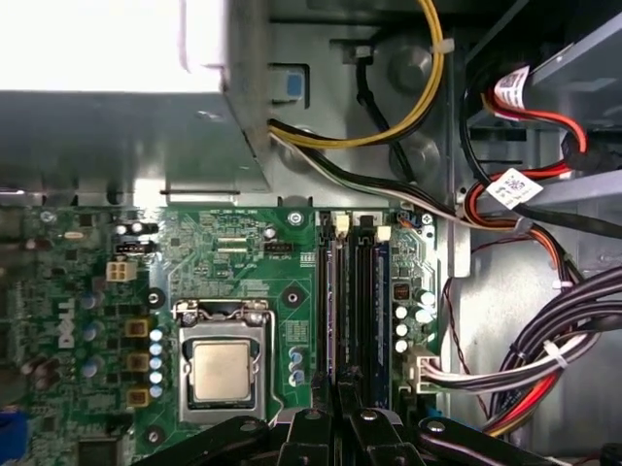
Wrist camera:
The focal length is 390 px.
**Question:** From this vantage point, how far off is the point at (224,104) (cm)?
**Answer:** Roughly 7.5 cm.

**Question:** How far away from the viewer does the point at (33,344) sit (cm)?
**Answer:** Roughly 20.5 cm.

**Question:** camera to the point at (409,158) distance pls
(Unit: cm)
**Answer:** Roughly 22.5 cm.

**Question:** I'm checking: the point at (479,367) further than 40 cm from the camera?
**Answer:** No.

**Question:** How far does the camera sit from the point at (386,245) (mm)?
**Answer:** Roughly 195 mm.

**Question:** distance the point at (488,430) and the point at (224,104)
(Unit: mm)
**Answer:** Roughly 170 mm.

